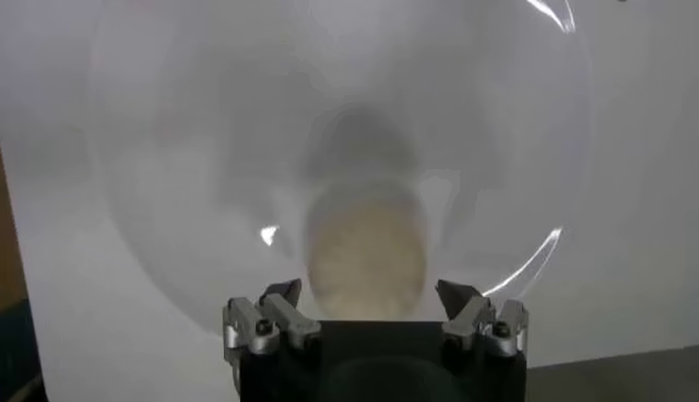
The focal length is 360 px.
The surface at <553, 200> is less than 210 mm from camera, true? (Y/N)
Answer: N
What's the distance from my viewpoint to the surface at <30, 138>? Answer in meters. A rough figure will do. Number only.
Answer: 0.23
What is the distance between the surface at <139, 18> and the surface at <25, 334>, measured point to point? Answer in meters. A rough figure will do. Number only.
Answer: 0.74
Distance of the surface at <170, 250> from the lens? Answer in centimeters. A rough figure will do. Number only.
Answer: 24
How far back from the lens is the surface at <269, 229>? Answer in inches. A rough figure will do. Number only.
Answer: 10
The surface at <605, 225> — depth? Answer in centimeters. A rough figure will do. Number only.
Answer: 27
